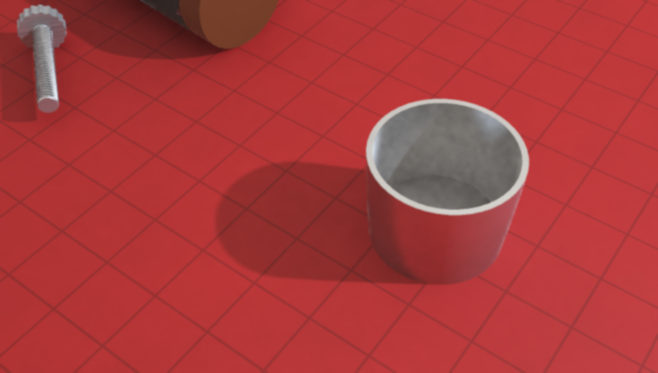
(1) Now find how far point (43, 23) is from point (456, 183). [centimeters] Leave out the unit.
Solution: 22.6
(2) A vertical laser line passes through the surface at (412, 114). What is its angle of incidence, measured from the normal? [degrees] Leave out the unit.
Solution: 89
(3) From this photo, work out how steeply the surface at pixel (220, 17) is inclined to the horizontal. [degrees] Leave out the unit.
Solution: 90
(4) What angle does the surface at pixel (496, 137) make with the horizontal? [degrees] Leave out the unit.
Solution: 88
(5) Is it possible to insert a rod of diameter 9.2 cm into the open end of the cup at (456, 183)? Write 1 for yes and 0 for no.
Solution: 0
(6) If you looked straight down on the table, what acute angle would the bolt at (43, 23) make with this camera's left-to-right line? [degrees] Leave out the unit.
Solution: 73
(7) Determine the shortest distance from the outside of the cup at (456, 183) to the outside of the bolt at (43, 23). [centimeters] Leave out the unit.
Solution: 15.5
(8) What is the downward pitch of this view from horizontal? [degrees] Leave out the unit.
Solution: 48
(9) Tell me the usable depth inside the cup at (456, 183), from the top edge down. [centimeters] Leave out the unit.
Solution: 4.0
